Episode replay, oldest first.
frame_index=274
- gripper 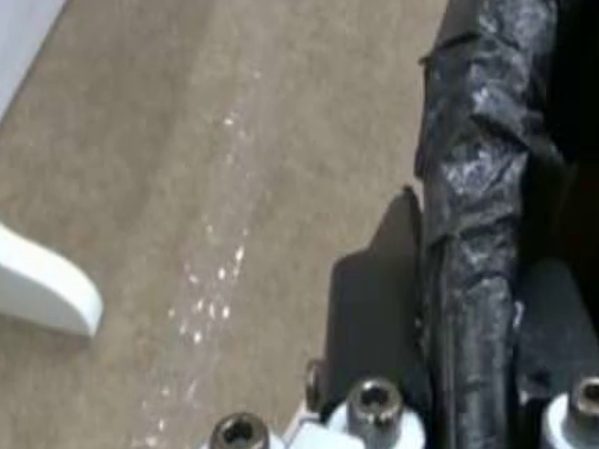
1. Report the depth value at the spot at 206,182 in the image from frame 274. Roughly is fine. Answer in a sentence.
The z-distance from the camera to the spot at 206,182 in the image from frame 274 is 67 cm.
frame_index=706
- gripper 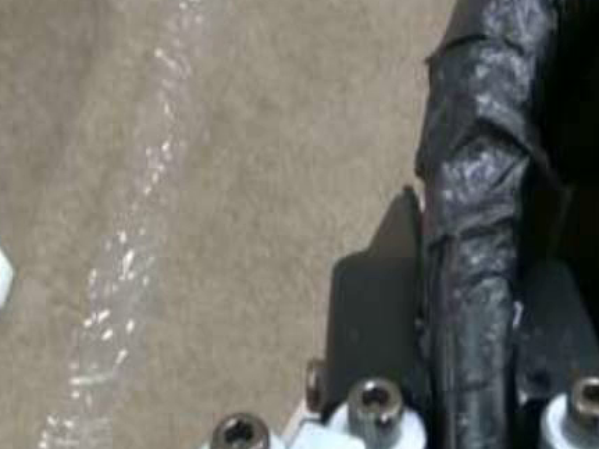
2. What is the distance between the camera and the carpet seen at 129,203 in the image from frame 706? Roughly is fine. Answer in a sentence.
The carpet seen at 129,203 in the image from frame 706 lies at roughly 57 cm from the camera.
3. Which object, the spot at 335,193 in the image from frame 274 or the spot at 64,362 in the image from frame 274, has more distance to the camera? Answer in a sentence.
Between the spot at 335,193 in the image from frame 274 and the spot at 64,362 in the image from frame 274, the one lying at greater depth is the spot at 335,193 in the image from frame 274.
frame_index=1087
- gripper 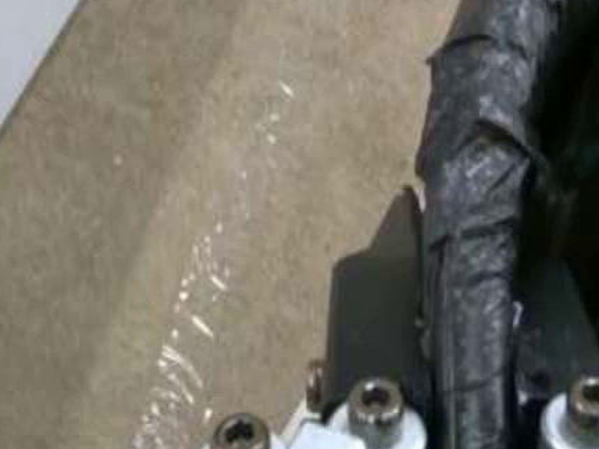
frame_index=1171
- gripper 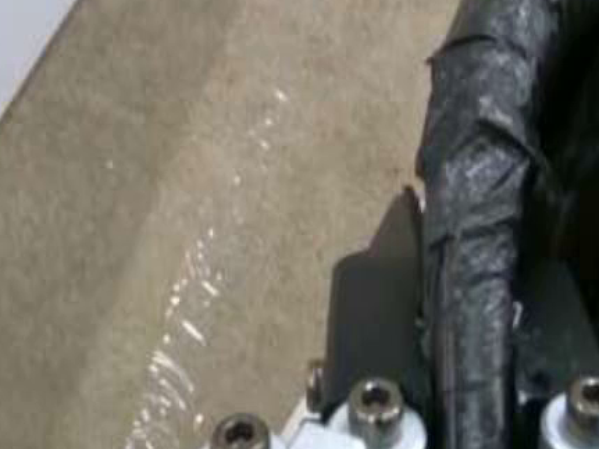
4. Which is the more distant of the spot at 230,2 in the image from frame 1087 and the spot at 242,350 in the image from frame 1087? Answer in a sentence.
Between the spot at 242,350 in the image from frame 1087 and the spot at 230,2 in the image from frame 1087, the one that lies farther from the camera is the spot at 230,2 in the image from frame 1087.
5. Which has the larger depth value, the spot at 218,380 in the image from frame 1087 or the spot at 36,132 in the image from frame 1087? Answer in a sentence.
Of the spot at 218,380 in the image from frame 1087 and the spot at 36,132 in the image from frame 1087, the more remote from the camera is the spot at 36,132 in the image from frame 1087.
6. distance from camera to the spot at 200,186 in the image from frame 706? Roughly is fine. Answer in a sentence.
The depth of the spot at 200,186 in the image from frame 706 is 59 cm.
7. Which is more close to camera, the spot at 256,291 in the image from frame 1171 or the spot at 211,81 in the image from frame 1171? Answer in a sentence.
When the spot at 256,291 in the image from frame 1171 and the spot at 211,81 in the image from frame 1171 are compared by distance to the camera, the closer is the spot at 256,291 in the image from frame 1171.
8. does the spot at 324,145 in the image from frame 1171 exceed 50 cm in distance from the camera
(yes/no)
yes
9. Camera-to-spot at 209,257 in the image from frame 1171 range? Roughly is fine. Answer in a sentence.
The camera is separated from the spot at 209,257 in the image from frame 1171 by 59 cm.
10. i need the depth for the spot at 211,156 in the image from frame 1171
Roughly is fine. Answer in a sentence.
The distance between the lens and the spot at 211,156 in the image from frame 1171 is 65 cm.
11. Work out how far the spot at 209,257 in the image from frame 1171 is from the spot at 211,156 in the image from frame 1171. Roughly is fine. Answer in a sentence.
Measured point to point, the spot at 209,257 in the image from frame 1171 and the spot at 211,156 in the image from frame 1171 are 9 cm apart.
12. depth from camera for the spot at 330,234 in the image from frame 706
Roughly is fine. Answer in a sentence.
Judging by eye, the spot at 330,234 in the image from frame 706 is 59 cm from the camera.
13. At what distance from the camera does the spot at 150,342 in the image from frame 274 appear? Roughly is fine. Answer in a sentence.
Looking through the camera, the spot at 150,342 in the image from frame 274 is about 58 cm away.
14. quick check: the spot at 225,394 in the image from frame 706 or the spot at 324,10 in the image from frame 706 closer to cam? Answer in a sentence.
Comparing the spot at 225,394 in the image from frame 706 and the spot at 324,10 in the image from frame 706, the smaller distance from the camera belongs to the spot at 225,394 in the image from frame 706.
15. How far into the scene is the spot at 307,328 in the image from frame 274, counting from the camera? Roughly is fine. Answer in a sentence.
The spot at 307,328 in the image from frame 274 sits 61 cm from the camera.
